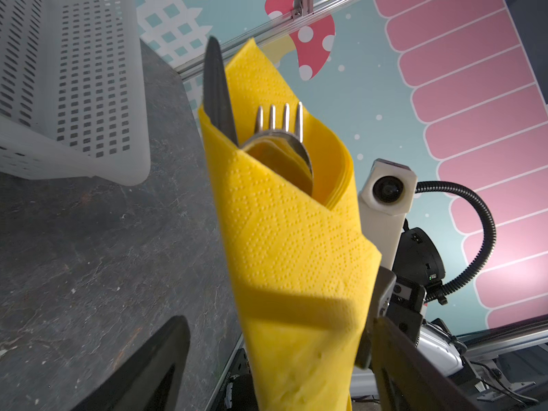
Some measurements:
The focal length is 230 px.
### Camera distance of the spot at (14, 308)? Answer in millimeters.
197 millimetres

### What's the depth of the fork at (299, 125) in this frame? Answer in millimeters.
95 millimetres

### In this picture, how far from the camera is the knife at (216, 89)? Answer in millimeters.
77 millimetres

### Depth-wise, which is further back, the spot at (78, 269) or the spot at (131, 191)?
the spot at (131, 191)

